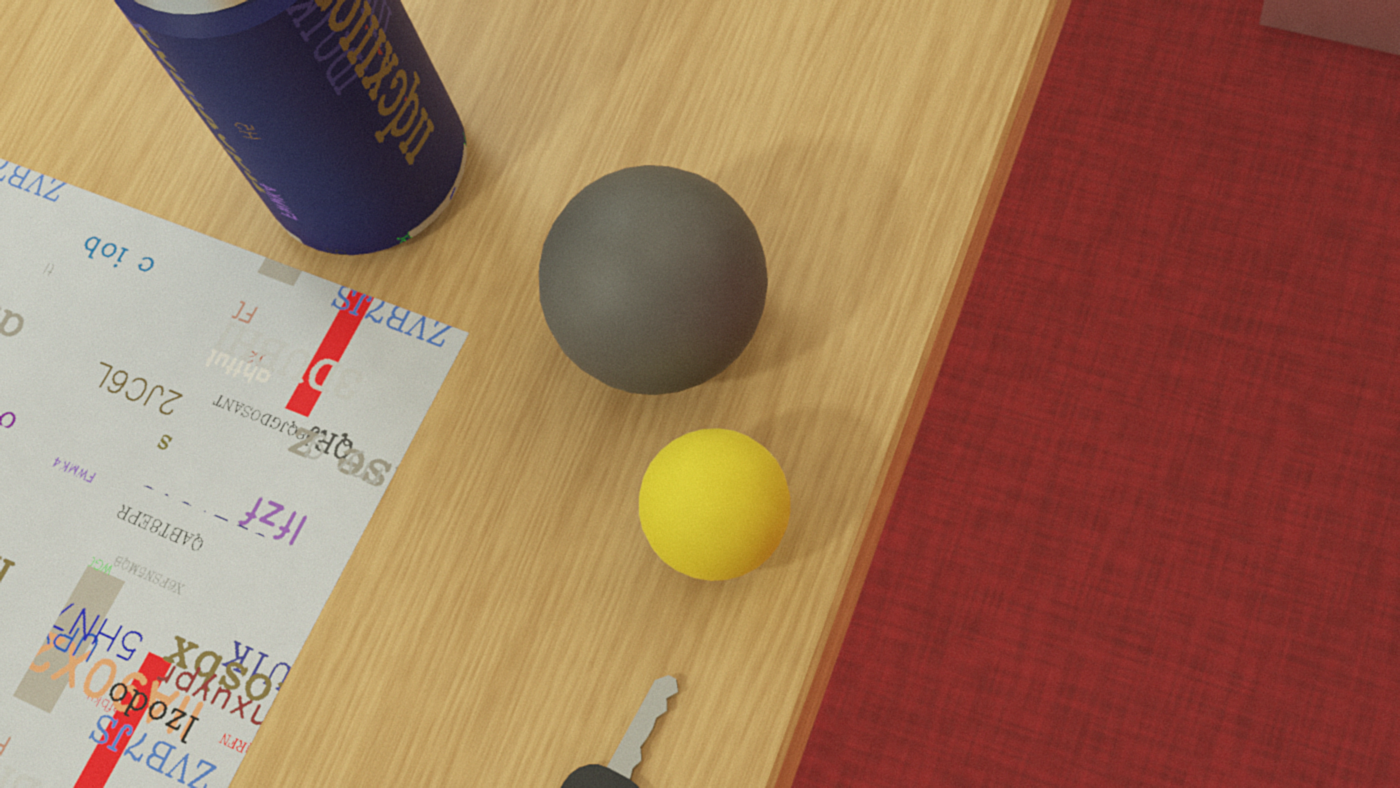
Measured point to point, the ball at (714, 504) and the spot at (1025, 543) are 40.1 inches apart.
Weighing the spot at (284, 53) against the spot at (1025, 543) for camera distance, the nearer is the spot at (284, 53).
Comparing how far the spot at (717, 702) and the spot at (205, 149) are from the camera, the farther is the spot at (205, 149).
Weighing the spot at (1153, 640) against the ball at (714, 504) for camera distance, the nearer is the ball at (714, 504).
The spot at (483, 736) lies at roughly 21.1 inches from the camera.
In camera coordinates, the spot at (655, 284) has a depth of 20.3 inches.
